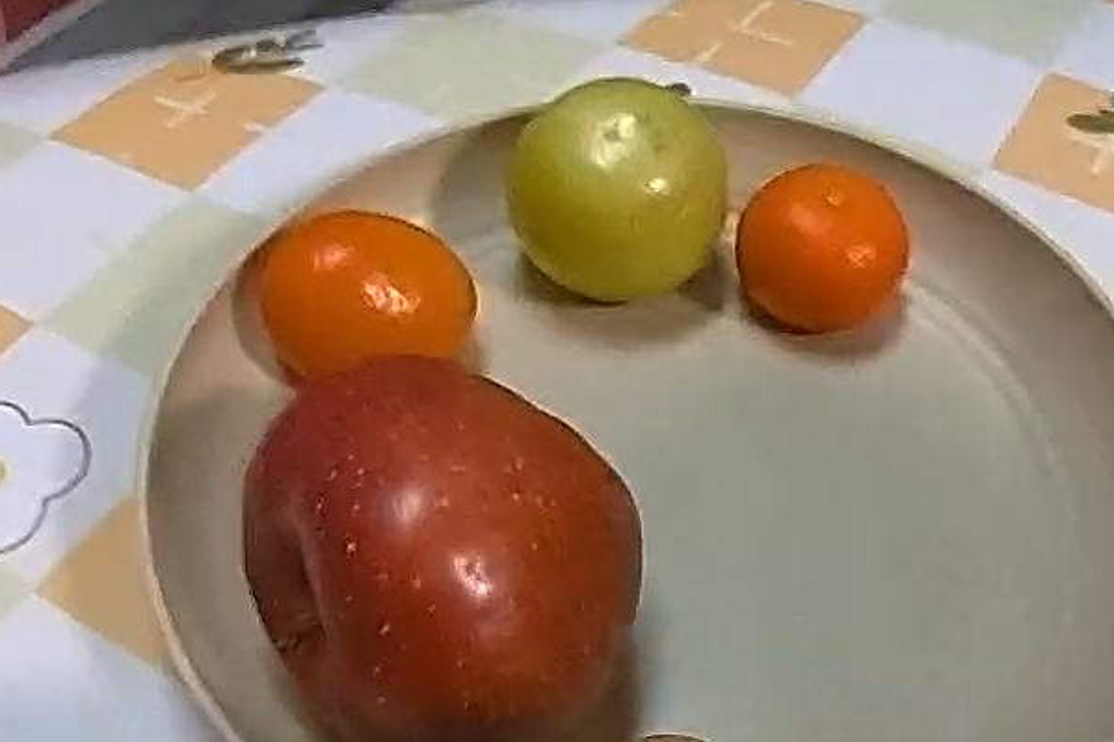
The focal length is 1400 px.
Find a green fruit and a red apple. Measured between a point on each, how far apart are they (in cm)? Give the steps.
Green fruit: pixel (616, 173), depth ≈ 28.1 cm
Red apple: pixel (441, 551), depth ≈ 20.1 cm
Gap across the image ≈ 7.5 cm
Depth gap = 28.1 − 20.1 = 8.0 cm
Distance = √(gap across the image² + depth gap²) = √(7.5² + 8.0²) = 11.0 cm
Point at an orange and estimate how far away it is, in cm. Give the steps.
Position in the image: (822, 240)
Edge pixels: (735, 248), (908, 248)
Span in pixels = 908 − 735 = 173 px
Actual span ≈ 3.7 cm
Distance = focal length × actual span ÷ span in pixels = 1400 × 3.7 ÷ 173 = 29.9 cm
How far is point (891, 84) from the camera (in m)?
0.376
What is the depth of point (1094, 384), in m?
0.278
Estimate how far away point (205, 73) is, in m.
0.373
